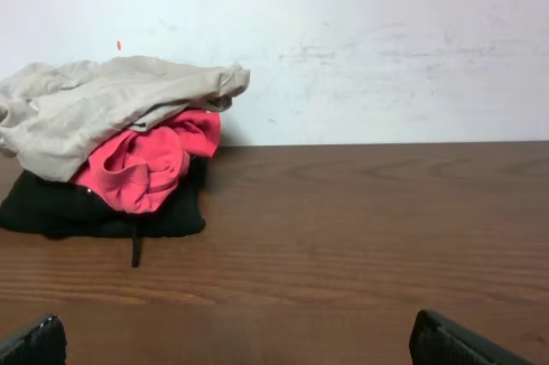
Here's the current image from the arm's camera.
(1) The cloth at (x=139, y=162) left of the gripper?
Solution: yep
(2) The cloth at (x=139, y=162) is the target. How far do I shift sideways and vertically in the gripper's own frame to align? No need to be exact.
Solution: left: 0.09 m and down: 0.05 m
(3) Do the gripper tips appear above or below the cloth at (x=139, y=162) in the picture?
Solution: below
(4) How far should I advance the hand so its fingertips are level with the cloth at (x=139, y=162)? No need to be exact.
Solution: roughly 0.26 m
